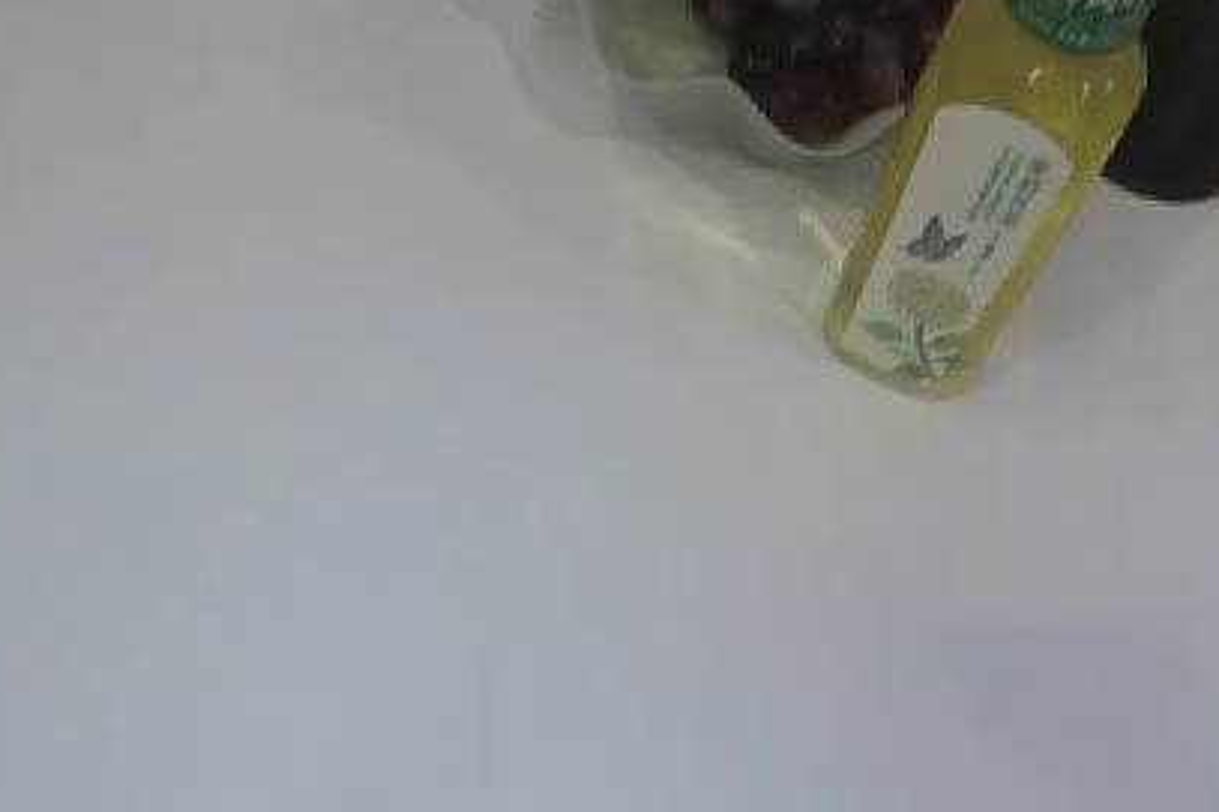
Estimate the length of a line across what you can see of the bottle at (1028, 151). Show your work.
Real size ≈ 5.8 cm
Opposite edges: (916, 92), (1091, 184)
Size in the image = √((1091 − 916)² + (184 − 92)²) = 198 px
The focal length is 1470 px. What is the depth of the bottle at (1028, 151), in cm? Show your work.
Distance = focal length × real size / size in the image = 1470 × 5.8 / 198 = 43.1 cm
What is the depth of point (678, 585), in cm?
47.5
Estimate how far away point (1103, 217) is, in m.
0.577
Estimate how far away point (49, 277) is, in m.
0.496
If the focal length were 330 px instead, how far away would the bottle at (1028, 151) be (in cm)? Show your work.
Distance = focal length × real size / size in the image = 330 × 5.8 / 198 = 9.7 cm
